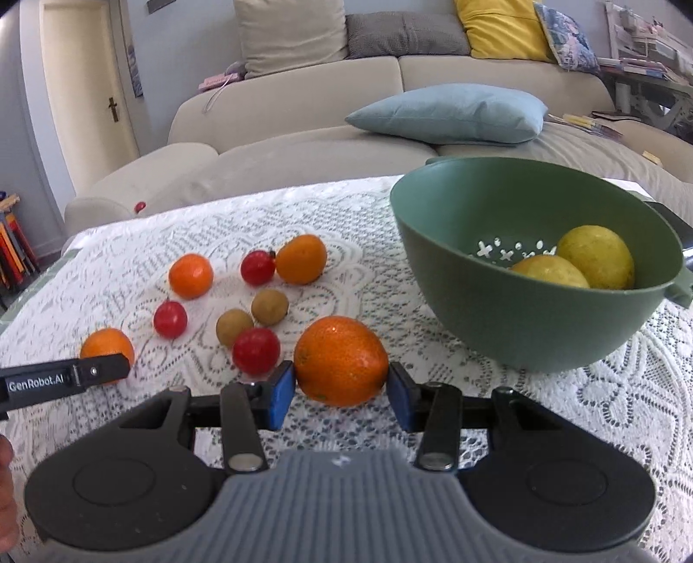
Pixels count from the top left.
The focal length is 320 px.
Input: Given 6 centimetres, is the green colander @ x=520, y=329 nearer the camera than that?
Output: No
Input: Given 100 centimetres, is the surface at x=347, y=118 nearer the camera than that?
Output: Yes
Input: Given 7 centimetres, is the surface at x=600, y=420 nearer the camera than that?
Output: No
Input: Given 31 centimetres, is the surface at x=403, y=434 nearer the camera than that?
Output: Yes
